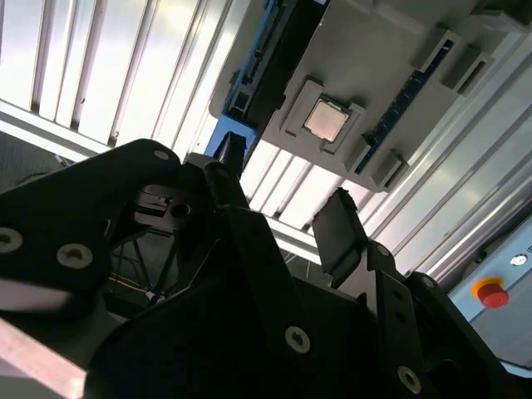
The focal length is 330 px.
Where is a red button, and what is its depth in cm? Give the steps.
Location: (494, 297)
Opposite edges: (483, 286), (503, 306)
Span in the image = √((503 - 483)² + (306 - 286)²) = 28 px
Actual span ≈ 3.1 cm
Distance = focal length × actual span / span in the image = 330 × 3.1 / 28 = 36.5 cm
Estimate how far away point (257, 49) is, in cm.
15.9
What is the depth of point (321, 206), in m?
0.387
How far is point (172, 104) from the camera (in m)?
0.330
